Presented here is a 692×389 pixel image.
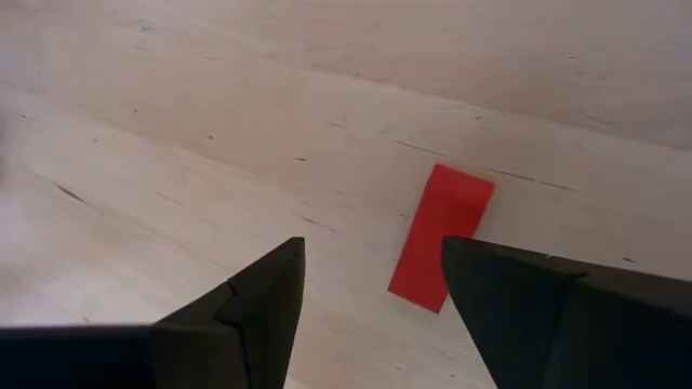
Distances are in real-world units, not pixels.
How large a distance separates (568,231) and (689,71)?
1.93 inches

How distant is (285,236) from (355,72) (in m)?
0.07

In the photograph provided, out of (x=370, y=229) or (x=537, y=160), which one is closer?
(x=537, y=160)

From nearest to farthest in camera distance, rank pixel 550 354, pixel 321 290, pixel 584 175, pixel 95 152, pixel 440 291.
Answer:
1. pixel 550 354
2. pixel 584 175
3. pixel 440 291
4. pixel 321 290
5. pixel 95 152

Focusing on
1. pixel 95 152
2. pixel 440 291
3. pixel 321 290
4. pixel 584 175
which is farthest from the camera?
pixel 95 152

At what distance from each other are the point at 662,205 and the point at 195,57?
16.9cm

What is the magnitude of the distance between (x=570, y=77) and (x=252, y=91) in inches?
4.24

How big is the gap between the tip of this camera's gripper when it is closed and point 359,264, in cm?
2.9

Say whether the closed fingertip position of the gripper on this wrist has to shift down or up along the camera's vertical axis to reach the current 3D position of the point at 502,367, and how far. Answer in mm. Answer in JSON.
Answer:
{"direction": "down", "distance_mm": 20}

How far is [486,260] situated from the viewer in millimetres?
86

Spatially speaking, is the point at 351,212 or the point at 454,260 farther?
the point at 351,212

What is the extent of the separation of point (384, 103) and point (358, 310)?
0.08m

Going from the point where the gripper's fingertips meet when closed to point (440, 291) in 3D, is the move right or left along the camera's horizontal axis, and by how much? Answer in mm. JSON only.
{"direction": "right", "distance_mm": 24}

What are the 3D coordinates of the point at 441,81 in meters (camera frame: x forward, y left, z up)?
(0.110, -0.031, 0.035)

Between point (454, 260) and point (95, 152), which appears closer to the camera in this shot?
point (454, 260)

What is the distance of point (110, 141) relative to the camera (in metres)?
0.18

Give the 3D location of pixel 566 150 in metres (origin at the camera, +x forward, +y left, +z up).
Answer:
(0.100, -0.064, 0.012)

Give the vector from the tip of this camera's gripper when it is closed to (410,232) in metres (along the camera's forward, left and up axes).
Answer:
(0.016, -0.013, 0.004)

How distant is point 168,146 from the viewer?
164 millimetres

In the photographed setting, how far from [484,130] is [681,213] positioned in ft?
0.18

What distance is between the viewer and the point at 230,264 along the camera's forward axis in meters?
0.17

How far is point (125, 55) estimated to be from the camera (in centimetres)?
16.1

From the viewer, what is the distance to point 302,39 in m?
0.12

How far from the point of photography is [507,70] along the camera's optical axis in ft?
0.33

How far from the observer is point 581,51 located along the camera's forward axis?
9.4 centimetres

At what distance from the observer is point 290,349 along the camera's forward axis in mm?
88

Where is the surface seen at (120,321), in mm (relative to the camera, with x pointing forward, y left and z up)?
(217, 139, -80)
